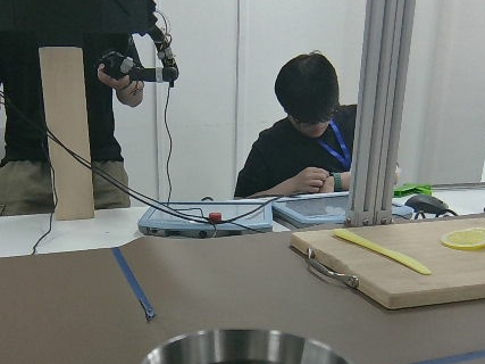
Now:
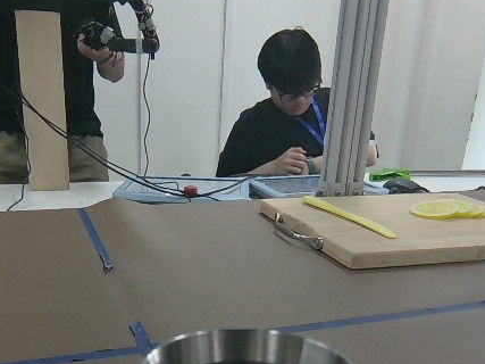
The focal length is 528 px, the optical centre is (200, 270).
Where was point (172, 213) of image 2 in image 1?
[204, 251]
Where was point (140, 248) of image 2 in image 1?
[178, 292]
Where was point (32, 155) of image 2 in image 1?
[58, 186]
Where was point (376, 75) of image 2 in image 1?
[401, 106]
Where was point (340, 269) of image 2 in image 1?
[377, 309]
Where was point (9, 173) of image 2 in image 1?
[34, 201]
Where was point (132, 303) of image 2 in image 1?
hidden
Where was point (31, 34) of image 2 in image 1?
[54, 70]
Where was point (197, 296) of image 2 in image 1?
hidden
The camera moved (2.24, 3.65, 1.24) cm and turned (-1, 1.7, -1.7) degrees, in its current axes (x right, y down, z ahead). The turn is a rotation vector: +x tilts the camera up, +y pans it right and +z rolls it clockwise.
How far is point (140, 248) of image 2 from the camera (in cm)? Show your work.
Same point in image 1: (178, 292)
Lens distortion: small
With the camera's turn undone = (178, 292) rotated by (1, -1.7, 1.7) degrees = (162, 282)
Disparity in y = 282 - 248 = 34 px
Pixels from centre = 282 - 270 = 12 px
Depth = (focal length * move down - pixels from centre * move ahead) / disparity = (528 * 3.65 - 12 * 1.24) / 34 = (1927.2 - 14.88) / 34 = 1912.32 / 34 = 56.2 cm
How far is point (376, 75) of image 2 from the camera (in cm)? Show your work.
Same point in image 1: (401, 106)
Lens distortion: small
With the camera's turn undone = (401, 106) rotated by (1, -1.7, 1.7) degrees = (389, 103)
Disparity in y = 103 - 75 = 28 px
Pixels from centre = 103 - 270 = -167 px
Depth = (focal length * move down - pixels from centre * move ahead) / disparity = (528 * 3.65 - (-167) * 1.24) / 28 = (1927.2 - (-207.08)) / 28 = 2134.28 / 28 = 76.2 cm
